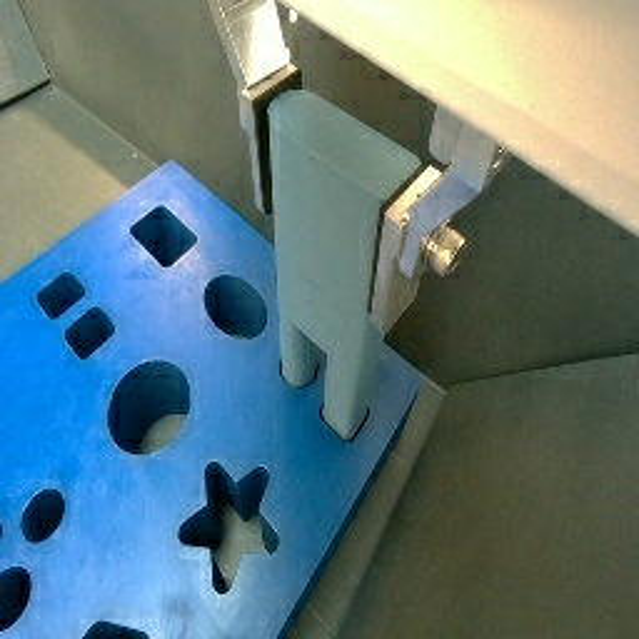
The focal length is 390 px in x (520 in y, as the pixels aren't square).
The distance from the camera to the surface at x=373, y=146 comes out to 11.7 centimeters.
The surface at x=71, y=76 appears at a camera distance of 41.0 centimeters.
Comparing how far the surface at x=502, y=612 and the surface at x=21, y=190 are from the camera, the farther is the surface at x=21, y=190.
